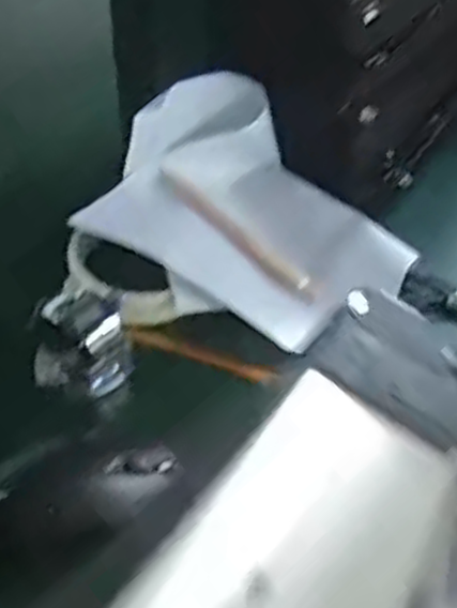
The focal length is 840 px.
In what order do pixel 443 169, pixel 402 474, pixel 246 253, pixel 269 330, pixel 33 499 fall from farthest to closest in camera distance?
1. pixel 443 169
2. pixel 246 253
3. pixel 269 330
4. pixel 33 499
5. pixel 402 474

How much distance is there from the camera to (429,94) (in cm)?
61.8

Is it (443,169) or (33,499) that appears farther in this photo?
(443,169)

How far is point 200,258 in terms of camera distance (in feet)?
1.75

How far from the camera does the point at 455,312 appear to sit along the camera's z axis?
52.9 cm

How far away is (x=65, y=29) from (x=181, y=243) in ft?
0.54

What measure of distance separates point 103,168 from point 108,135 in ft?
0.08

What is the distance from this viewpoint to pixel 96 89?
576mm

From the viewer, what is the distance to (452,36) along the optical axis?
1.997ft

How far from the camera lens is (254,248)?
21.80 inches

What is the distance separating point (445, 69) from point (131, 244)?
28.3 cm

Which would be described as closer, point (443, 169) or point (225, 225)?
point (225, 225)

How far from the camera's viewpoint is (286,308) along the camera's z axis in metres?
0.52

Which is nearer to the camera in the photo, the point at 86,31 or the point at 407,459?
the point at 407,459

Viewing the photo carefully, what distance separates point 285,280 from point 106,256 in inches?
4.46

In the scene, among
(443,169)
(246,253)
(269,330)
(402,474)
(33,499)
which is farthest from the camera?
(443,169)

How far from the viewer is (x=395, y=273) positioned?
535 millimetres

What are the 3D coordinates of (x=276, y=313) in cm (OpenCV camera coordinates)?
(2.9, 0.5, 51.1)

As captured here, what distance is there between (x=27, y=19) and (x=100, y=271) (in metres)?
0.18

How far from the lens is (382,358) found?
0.28m

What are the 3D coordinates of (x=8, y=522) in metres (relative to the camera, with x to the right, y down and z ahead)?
(-0.103, 0.103, 0.412)

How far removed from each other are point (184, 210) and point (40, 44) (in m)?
0.15

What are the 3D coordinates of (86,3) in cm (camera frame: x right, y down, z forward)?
(-9.2, -19.5, 54.7)
